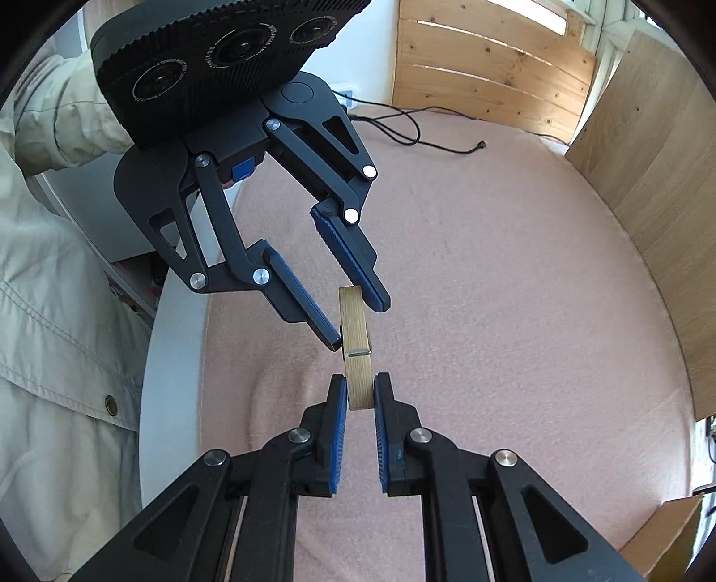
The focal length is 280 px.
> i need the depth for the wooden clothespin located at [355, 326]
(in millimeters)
Maybe 125 mm.
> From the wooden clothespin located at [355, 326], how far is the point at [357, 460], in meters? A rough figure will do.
My estimate is 0.08 m.
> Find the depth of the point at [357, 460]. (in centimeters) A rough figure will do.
14 cm, roughly.
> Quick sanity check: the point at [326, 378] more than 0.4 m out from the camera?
no
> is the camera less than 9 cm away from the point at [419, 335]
no
